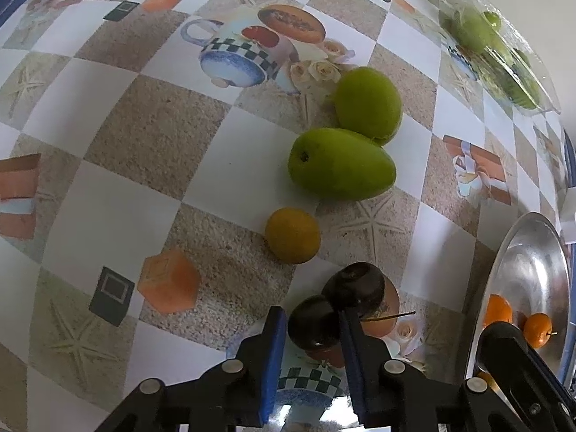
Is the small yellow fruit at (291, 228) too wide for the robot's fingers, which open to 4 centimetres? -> No
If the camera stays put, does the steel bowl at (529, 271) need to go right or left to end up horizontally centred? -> Left
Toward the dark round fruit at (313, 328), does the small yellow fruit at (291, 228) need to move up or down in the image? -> Down
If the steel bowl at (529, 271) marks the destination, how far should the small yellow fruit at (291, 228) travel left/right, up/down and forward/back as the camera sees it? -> Right: 24.3 centimetres, down: 3.7 centimetres and forward: 10.2 centimetres
